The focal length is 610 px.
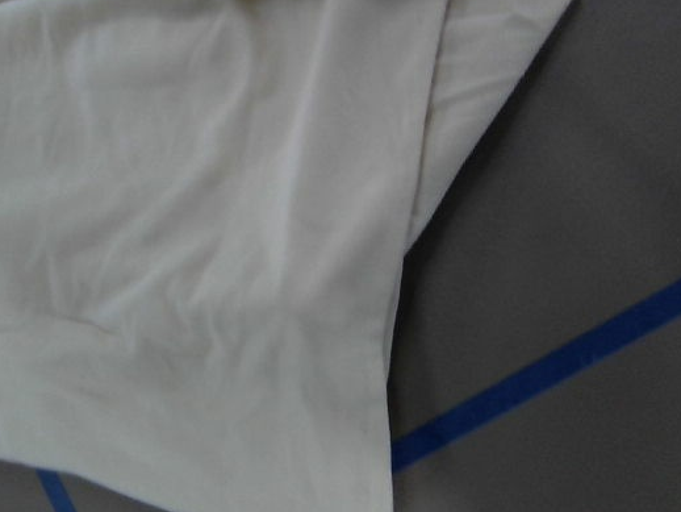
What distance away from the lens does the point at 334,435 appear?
0.760 feet

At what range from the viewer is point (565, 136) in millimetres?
214

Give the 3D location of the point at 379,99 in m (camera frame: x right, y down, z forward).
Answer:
(0.014, -0.058, 0.225)

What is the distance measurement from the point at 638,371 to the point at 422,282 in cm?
7.6

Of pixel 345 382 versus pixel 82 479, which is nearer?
pixel 345 382

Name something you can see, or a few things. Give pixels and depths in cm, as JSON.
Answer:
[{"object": "shirt", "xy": [151, 256], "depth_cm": 24.8}]

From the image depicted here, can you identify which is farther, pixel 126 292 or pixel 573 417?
pixel 126 292

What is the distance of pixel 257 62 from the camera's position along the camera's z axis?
236 millimetres

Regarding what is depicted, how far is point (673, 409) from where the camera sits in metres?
0.206

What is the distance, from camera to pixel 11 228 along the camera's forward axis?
0.264m

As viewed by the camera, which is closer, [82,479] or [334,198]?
[334,198]

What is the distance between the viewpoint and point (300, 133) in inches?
9.06

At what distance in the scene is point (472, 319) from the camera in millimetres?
221

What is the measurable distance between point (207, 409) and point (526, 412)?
4.80 inches

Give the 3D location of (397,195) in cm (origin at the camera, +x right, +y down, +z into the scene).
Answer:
(2.1, -2.2, 22.2)

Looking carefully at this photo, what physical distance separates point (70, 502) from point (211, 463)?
0.236 ft

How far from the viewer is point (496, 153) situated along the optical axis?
219mm

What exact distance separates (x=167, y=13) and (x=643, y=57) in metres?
0.181
